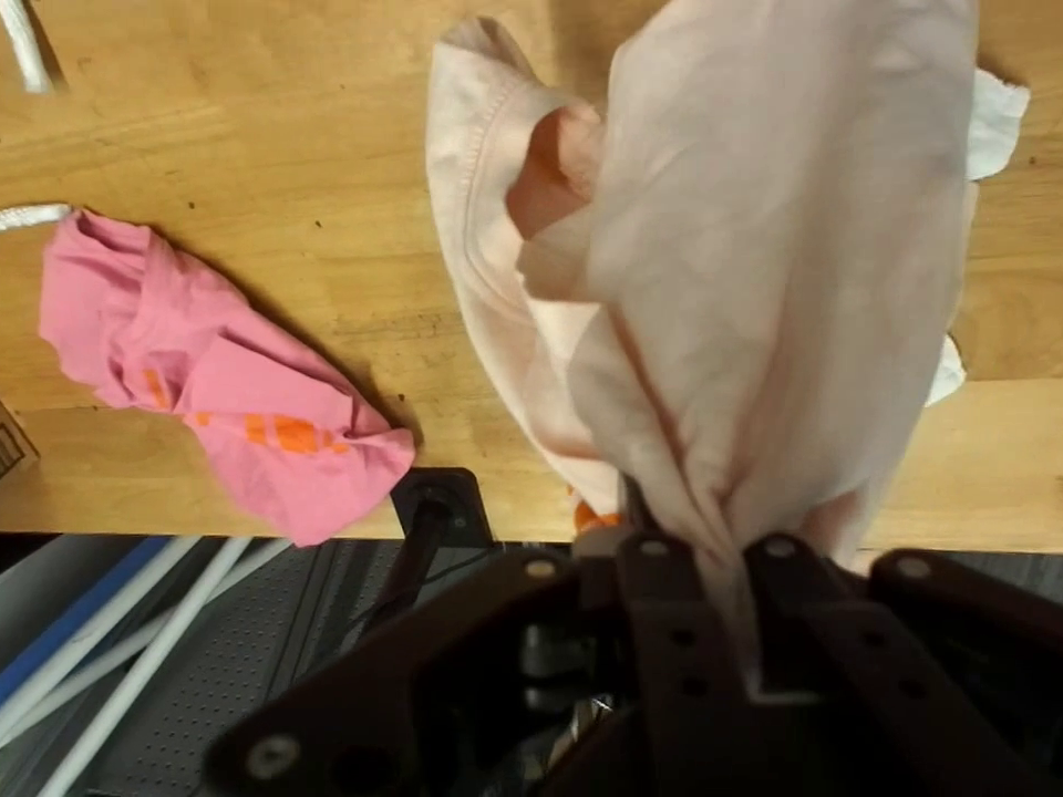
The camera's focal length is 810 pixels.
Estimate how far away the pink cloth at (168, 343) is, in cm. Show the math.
Actual size ≈ 30.9 cm
Opposite edges: (44, 249), (377, 503)
Apparent size = √((377 − 44)² + (503 − 249)²) = 419 px
Distance = focal length × actual size / apparent size = 810 × 30.9 / 419 = 59.7 cm
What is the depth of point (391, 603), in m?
0.574
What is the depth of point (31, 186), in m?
0.579
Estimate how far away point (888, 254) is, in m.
0.173
